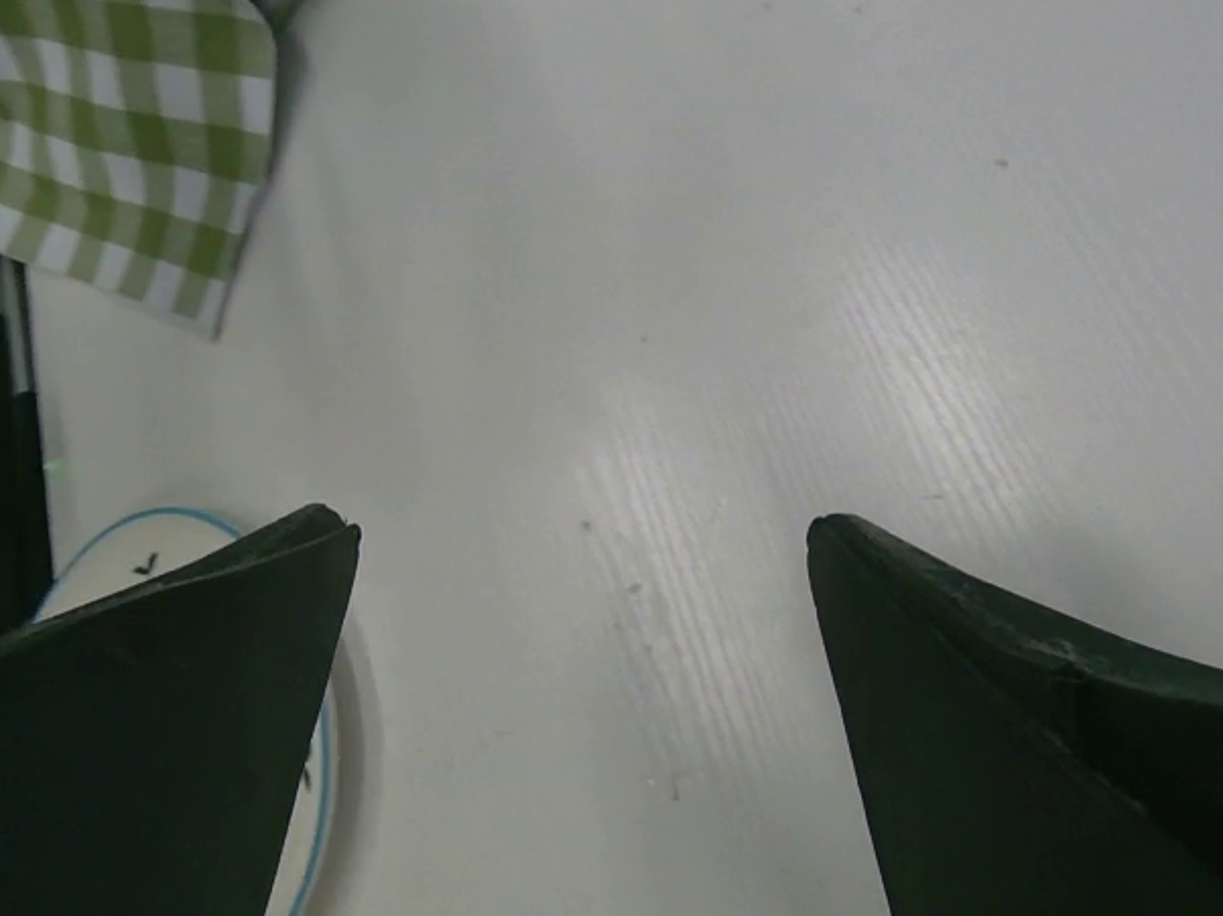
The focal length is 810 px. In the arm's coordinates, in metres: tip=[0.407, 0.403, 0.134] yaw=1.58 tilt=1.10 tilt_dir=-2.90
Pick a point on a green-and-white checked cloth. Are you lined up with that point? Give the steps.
Green-and-white checked cloth: pixel (112, 68)
Where the gripper would land if lowered vertically: (735, 548)
Error right in the image ≈ -0.286 m
Error up in the image ≈ 0.229 m
Image right, in the arm's axes = (cos(yaw), sin(yaw)) = (cos(1.58), sin(1.58)) = (-0.009, 1.000)
Image up, in the arm's axes = (-sin(yaw), cos(yaw)) = (-1.000, -0.009)
Move = error right × image right + error up × image up = -0.286 × (-0.009, 1.000) + 0.229 × (-1.000, -0.009) = (-0.226, -0.288) m
Goal = tip + move = (0.407, 0.403) + (-0.226, -0.288) = (0.181, 0.115) m
Length of the move = √((-0.226)² + (-0.288)²) = 0.366 m
Lined up (within 0.02 m)? 0.366 ≥ 0.02, so no
